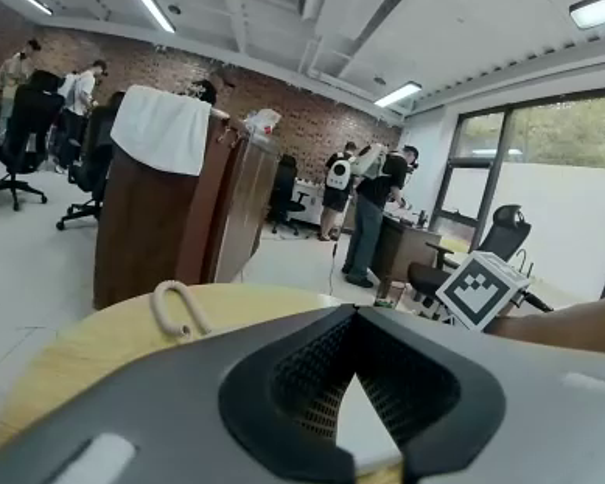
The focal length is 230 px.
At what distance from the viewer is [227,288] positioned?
44.1cm

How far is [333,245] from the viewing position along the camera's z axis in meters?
3.30

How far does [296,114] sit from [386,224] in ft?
9.05

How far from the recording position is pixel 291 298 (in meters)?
0.47

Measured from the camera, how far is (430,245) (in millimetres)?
1631

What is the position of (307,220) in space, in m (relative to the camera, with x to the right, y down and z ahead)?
(0.070, -0.346, 3.778)

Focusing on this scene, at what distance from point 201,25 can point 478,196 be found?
506.4cm

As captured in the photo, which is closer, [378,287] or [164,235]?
[164,235]

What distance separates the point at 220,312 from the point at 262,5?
3495mm

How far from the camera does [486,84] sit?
1.91m

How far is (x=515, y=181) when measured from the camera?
1.97 metres

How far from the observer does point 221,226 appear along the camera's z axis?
1.04m

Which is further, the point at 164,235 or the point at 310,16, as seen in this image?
the point at 310,16

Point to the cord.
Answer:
[159, 305]

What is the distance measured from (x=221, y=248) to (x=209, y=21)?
3.91 meters

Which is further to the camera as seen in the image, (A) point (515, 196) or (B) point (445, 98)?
(B) point (445, 98)

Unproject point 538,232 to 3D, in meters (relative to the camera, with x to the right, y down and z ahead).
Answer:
(2.378, 0.022, 1.675)

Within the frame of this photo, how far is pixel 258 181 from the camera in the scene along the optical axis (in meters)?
1.41
